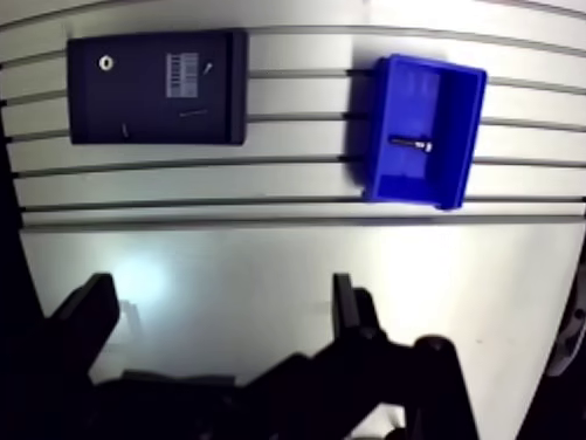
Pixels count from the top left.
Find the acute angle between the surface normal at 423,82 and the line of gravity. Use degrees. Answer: about 2°
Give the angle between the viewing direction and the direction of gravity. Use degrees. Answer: about 21°
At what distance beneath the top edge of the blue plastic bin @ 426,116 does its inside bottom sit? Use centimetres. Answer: about 7 cm
